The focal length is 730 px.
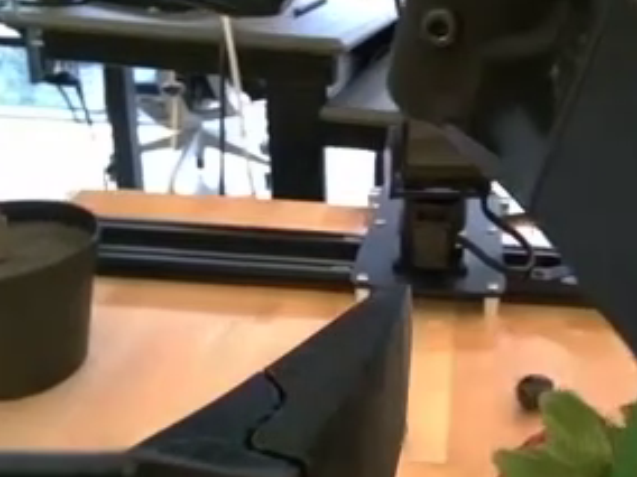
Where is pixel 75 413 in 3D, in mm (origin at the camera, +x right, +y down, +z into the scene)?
(-151, 111, 512)

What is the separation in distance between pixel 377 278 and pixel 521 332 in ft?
0.415

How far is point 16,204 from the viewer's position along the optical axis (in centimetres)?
56.1

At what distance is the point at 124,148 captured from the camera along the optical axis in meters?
2.272

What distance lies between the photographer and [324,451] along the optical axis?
0.065 meters

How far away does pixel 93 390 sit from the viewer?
533 millimetres

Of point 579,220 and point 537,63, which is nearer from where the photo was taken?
point 579,220

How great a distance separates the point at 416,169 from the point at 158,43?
509 millimetres

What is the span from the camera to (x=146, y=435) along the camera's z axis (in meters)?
0.490

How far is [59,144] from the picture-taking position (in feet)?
10.575

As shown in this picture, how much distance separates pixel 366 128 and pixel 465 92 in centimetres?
80.3

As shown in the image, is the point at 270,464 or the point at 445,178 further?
the point at 445,178

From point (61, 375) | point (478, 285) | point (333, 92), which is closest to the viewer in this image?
point (61, 375)

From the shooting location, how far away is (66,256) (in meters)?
0.498

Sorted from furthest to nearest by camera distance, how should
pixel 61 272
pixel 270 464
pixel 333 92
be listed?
pixel 333 92 → pixel 61 272 → pixel 270 464

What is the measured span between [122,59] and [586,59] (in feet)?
3.153

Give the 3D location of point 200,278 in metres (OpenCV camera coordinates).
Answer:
(-0.096, 0.033, 0.658)

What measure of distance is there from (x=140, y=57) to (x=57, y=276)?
0.526 m

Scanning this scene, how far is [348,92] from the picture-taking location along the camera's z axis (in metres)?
0.932

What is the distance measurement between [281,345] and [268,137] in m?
0.424

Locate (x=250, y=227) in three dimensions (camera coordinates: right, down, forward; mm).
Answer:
(-60, -11, 709)

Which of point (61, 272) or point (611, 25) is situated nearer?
point (611, 25)

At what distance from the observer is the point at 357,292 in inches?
24.15
